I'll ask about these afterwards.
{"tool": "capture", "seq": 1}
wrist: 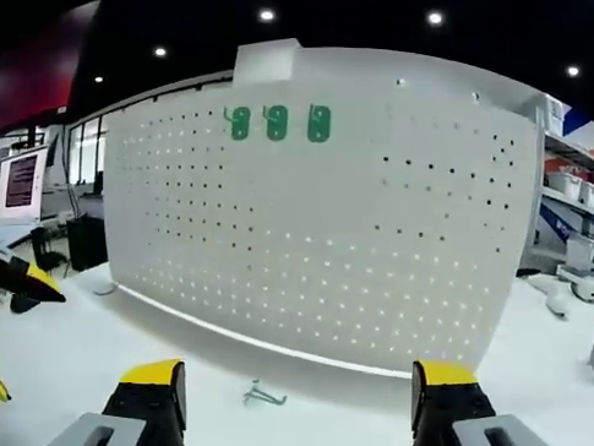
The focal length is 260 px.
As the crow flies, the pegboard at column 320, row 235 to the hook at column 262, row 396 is twenty-one centimetres.
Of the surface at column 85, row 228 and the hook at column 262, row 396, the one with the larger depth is the surface at column 85, row 228.
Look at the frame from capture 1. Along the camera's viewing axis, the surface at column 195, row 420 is twenty centimetres out.
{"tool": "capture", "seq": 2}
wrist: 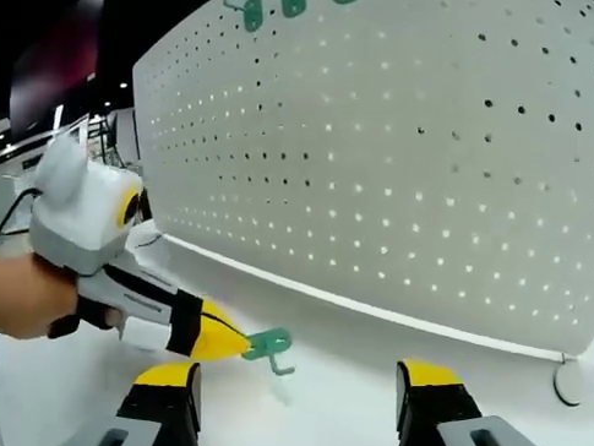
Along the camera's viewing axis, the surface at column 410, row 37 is fourteen centimetres out.
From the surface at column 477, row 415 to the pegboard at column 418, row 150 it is seventeen centimetres.
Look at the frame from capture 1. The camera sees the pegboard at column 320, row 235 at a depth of thirty centimetres.
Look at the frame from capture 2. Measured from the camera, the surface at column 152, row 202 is forty-eight centimetres away.
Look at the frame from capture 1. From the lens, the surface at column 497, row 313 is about twenty-four centimetres away.
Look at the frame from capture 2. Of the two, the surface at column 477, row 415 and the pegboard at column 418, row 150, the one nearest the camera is the surface at column 477, row 415.
